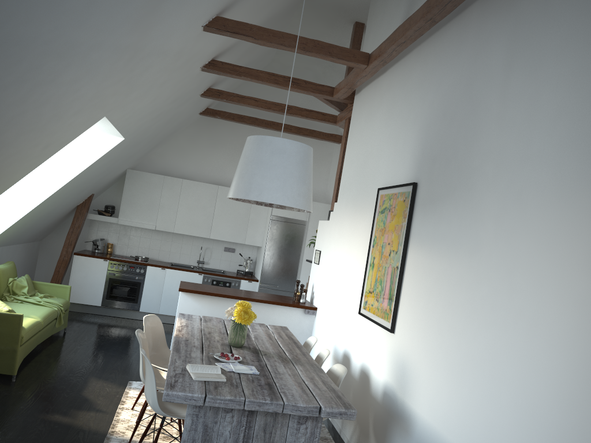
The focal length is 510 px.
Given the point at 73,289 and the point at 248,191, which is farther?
the point at 73,289

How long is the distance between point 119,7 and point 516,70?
8.00 feet

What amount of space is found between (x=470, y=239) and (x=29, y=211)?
17.4ft

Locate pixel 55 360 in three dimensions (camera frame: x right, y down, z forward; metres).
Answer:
(-2.57, 1.49, 5.49)

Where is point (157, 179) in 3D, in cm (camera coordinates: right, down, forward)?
(-228, -69, 843)

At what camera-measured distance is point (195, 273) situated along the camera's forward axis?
8279 mm

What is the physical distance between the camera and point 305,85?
6.20m

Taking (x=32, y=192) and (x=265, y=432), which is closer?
(x=265, y=432)

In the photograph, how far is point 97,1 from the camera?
296 centimetres

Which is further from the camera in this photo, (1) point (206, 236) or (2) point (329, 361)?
(1) point (206, 236)

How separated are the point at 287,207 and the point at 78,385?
264 centimetres

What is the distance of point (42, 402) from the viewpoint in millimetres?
4315

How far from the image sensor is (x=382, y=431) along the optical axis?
3849 millimetres

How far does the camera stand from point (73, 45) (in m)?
3.23

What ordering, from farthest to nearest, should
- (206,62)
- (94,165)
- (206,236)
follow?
(206,236), (94,165), (206,62)

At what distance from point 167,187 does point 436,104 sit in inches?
219

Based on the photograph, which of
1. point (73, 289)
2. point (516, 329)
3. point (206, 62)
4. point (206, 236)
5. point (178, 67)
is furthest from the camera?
point (206, 236)

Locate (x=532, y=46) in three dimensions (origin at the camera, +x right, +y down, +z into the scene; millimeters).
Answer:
(1302, -960, 2805)

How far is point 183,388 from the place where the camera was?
2.91 m

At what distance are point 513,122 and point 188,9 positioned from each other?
2.67m

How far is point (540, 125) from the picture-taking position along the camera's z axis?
262cm

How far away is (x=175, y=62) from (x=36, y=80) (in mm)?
1969

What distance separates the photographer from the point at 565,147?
2.41 meters
